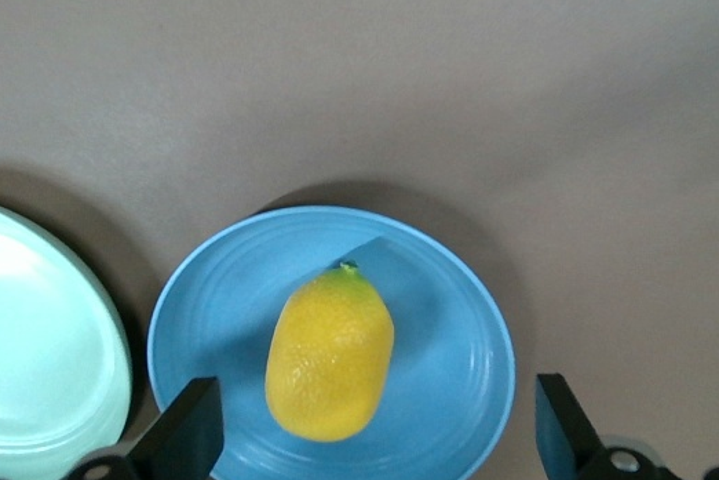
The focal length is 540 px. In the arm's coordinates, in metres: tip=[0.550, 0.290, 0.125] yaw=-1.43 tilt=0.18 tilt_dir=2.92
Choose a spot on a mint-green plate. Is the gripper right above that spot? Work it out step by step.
Mint-green plate: at (48, 345)
Spot straight below the gripper: (405, 241)
Error right in the image ≈ -0.211 m
Error up in the image ≈ -0.068 m
Image right, in the arm's axes = (cos(yaw), sin(yaw)) = (cos(-1.43), sin(-1.43)) = (0.140, -0.990)
Image up, in the arm's axes = (-sin(yaw), cos(yaw)) = (0.990, 0.140)
Move = error right × image right + error up × image up = -0.211 × (0.140, -0.990) + (-0.068) × (0.990, 0.140) = (-0.097, 0.199) m
Goal = tip + move = (0.550, 0.290) + (-0.097, 0.199) = (0.453, 0.489) m
Length of the move = √((-0.097)² + 0.199²) = 0.221 m
Lined up (within 0.02 m)? 0.221 ≥ 0.02, so no
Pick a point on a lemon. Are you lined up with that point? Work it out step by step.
Lemon: at (334, 334)
Spot straight below the gripper: (405, 241)
Error right in the image ≈ -0.032 m
Error up in the image ≈ -0.032 m
Image right, in the arm's axes = (cos(yaw), sin(yaw)) = (cos(-1.43), sin(-1.43)) = (0.140, -0.990)
Image up, in the arm's axes = (-sin(yaw), cos(yaw)) = (0.990, 0.140)
Move = error right × image right + error up × image up = -0.032 × (0.140, -0.990) + (-0.032) × (0.990, 0.140) = (-0.036, 0.027) m
Goal = tip + move = (0.550, 0.290) + (-0.036, 0.027) = (0.514, 0.317) m
Length of the move = √((-0.036)² + 0.027²) = 0.045 m
Lined up (within 0.02 m)? 0.045 ≥ 0.02, so no
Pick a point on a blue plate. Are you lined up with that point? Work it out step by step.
Blue plate: at (437, 424)
Spot straight below the gripper: (405, 241)
Error right in the image ≈ 0.016 m
Error up in the image ≈ -0.117 m
Image right, in the arm's axes = (cos(yaw), sin(yaw)) = (cos(-1.43), sin(-1.43)) = (0.140, -0.990)
Image up, in the arm's axes = (-sin(yaw), cos(yaw)) = (0.990, 0.140)
Move = error right × image right + error up × image up = 0.016 × (0.140, -0.990) + (-0.117) × (0.990, 0.140) = (-0.114, -0.032) m
Goal = tip + move = (0.550, 0.290) + (-0.114, -0.032) = (0.436, 0.258) m
Length of the move = √((-0.114)² + (-0.032)²) = 0.118 m
Lined up (within 0.02 m)? 0.118 ≥ 0.02, so no
